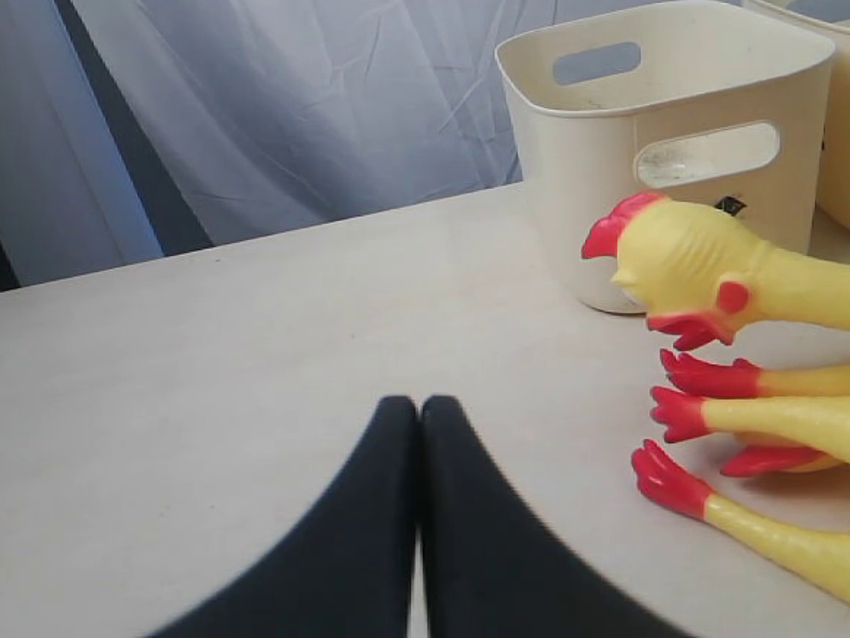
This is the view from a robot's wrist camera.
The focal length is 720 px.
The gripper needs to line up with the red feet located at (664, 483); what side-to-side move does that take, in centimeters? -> 11.0 cm right to line up with the red feet located at (664, 483).
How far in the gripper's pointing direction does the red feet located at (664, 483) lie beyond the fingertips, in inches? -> 6.5 in along the approach axis.
